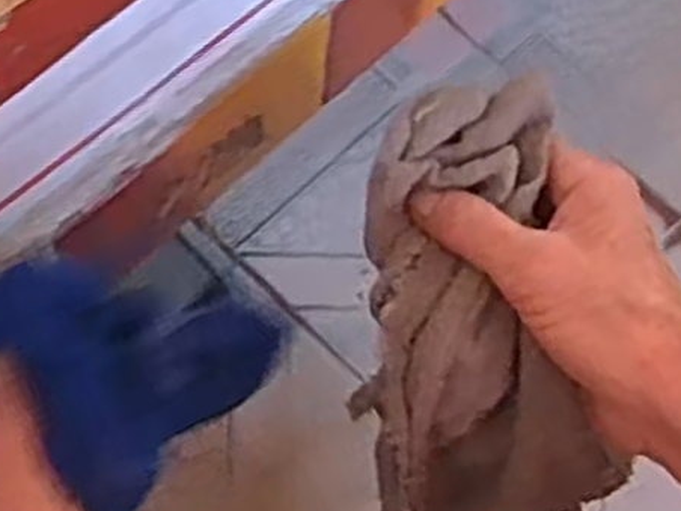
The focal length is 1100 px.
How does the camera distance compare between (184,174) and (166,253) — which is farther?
(166,253)

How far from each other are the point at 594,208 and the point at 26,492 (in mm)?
207

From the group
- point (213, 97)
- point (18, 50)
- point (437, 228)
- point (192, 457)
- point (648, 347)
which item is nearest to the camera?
point (18, 50)

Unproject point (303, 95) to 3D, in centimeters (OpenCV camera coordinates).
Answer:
(-1.6, -7.1, 48.7)

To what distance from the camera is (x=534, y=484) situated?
1.365ft

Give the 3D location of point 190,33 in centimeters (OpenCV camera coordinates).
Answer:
(-5.5, -8.1, 40.0)

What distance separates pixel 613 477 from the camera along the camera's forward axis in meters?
0.42

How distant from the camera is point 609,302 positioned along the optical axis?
35.7cm

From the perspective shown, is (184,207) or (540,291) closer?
(540,291)

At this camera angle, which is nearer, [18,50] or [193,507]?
[18,50]

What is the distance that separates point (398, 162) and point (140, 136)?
4.22 inches

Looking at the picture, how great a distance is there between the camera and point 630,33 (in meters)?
0.99

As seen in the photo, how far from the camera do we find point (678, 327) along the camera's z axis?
0.35 m

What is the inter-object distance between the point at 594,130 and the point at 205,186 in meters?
0.56

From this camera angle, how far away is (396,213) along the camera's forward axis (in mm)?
394

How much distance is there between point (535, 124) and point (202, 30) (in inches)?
4.95

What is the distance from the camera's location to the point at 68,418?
1.145 feet

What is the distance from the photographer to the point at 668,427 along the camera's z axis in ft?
1.17

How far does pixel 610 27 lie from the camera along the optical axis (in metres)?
0.99

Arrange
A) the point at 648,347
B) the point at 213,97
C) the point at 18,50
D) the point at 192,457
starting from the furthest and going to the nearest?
the point at 192,457 > the point at 213,97 > the point at 648,347 > the point at 18,50

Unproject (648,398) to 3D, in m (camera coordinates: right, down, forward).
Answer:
(0.097, 0.045, 0.353)

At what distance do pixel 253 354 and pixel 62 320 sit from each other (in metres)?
0.09

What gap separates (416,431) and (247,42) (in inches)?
6.60
